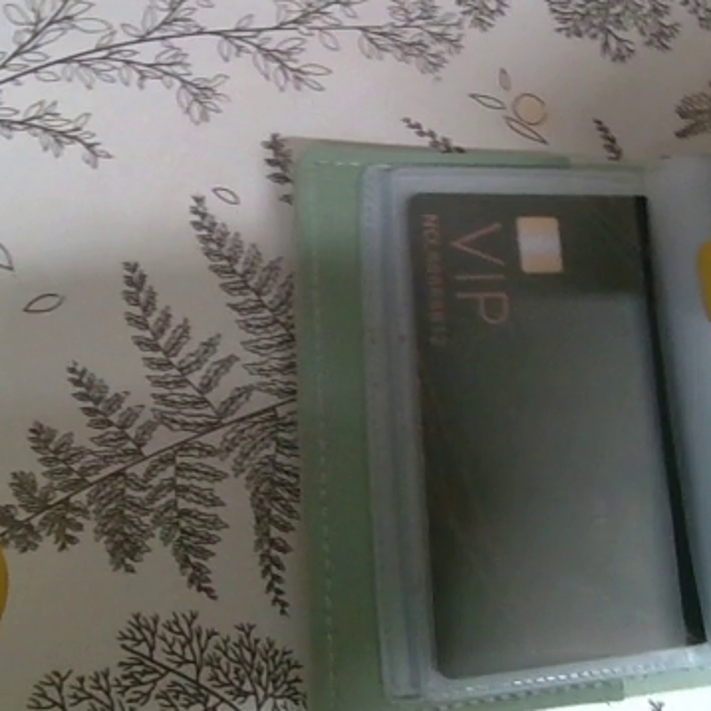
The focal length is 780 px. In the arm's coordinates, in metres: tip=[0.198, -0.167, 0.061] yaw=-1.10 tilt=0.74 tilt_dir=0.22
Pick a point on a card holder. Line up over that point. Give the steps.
Card holder: at (334, 437)
Where the gripper would land: (326, 517)
Gap right in the image ≈ 0.003 m
Gap up in the image ≈ 0.014 m
Image right, in the arm's axes = (cos(yaw), sin(yaw)) = (cos(-1.10), sin(-1.10)) = (0.454, -0.891)
Image up, in the arm's axes = (-sin(yaw), cos(yaw)) = (0.891, 0.454)
Move = gap right × image right + gap up × image up = 0.003 × (0.454, -0.891) + 0.014 × (0.891, 0.454) = (0.014, 0.004) m
New position = tip + move = (0.198, -0.167) + (0.014, 0.004) = (0.212, -0.163) m
Distance to move = √(0.014² + 0.004²) = 0.015 m
Lined up already (within 0.02 m)? 0.015 < 0.02, so yes
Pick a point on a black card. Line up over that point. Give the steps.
Black card: at (543, 418)
Where the gripper would land: (326, 517)
Gap right in the image ≈ 0.040 m
Gap up in the image ≈ 0.017 m
Image right, in the arm's axes = (cos(yaw), sin(yaw)) = (cos(-1.10), sin(-1.10)) = (0.454, -0.891)
Image up, in the arm's axes = (-sin(yaw), cos(yaw)) = (0.891, 0.454)
Move = gap right × image right + gap up × image up = 0.040 × (0.454, -0.891) + 0.017 × (0.891, 0.454) = (0.033, -0.028) m
New position = tip + move = (0.198, -0.167) + (0.033, -0.028) = (0.231, -0.195) m
Distance to move = √(0.033² + (-0.028)²) = 0.043 m
Lined up already (within 0.02 m)? 0.043 ≥ 0.02, so no
